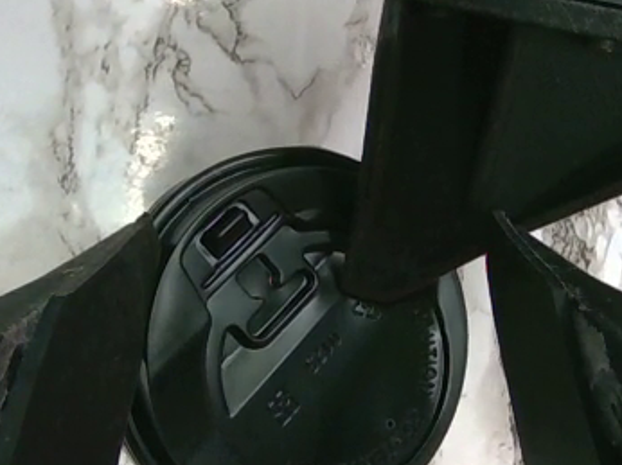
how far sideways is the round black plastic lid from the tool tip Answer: 0.2 inches left
